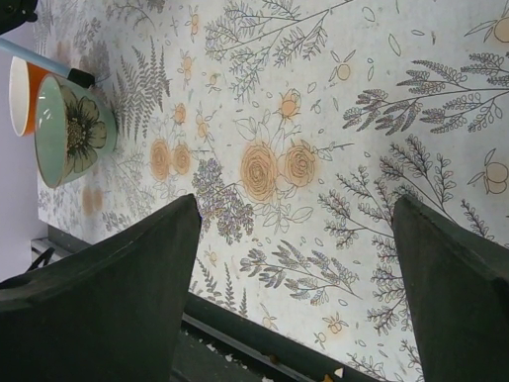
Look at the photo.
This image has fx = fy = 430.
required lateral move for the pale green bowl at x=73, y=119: left
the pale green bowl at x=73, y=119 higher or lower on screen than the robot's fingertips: higher
